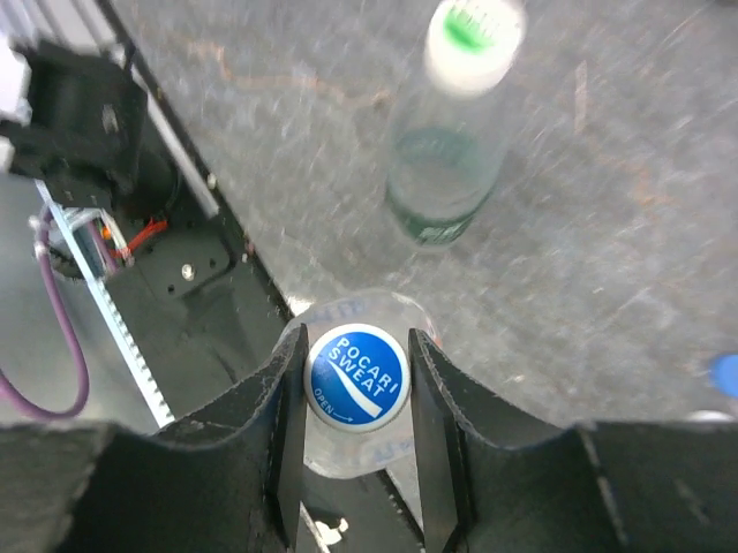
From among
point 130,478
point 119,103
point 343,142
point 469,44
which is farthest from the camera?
point 343,142

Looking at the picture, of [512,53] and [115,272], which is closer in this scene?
[512,53]

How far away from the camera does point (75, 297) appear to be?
0.380 metres

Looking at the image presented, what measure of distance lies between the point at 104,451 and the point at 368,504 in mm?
338

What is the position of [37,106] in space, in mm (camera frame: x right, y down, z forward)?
(-183, -95, 247)

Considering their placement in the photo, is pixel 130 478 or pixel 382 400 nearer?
pixel 130 478

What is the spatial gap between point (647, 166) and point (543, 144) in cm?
8.8

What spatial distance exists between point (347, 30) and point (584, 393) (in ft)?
1.235

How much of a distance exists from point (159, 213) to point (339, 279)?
0.527 ft

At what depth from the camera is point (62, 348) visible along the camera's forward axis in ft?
1.223

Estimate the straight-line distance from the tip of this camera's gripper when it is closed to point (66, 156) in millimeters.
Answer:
218

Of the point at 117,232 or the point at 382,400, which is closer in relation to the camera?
the point at 382,400

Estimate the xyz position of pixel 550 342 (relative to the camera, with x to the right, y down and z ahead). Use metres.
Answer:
(0.145, 0.052, 0.354)

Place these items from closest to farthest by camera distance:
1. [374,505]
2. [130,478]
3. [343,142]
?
[130,478] → [374,505] → [343,142]

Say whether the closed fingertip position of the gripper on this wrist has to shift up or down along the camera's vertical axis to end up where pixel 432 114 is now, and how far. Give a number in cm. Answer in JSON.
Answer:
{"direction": "up", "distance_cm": 9.0}

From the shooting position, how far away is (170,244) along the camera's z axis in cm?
37.6

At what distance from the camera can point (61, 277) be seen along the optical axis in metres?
0.385

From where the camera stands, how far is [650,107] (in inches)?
15.24

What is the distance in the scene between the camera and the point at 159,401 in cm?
35.8

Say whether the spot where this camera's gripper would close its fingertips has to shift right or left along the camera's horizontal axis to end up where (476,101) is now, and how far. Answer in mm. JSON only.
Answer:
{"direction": "right", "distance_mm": 44}

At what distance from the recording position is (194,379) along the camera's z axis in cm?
35.9

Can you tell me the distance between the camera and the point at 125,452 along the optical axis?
3.9cm

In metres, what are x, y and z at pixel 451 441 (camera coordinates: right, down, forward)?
(0.014, 0.027, 0.074)

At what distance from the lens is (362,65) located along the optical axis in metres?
0.409

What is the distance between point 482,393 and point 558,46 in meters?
0.415

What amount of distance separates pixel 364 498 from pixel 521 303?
0.634 feet

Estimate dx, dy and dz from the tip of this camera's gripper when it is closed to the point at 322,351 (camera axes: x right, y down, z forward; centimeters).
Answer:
(-1.0, 0.0, -2.5)
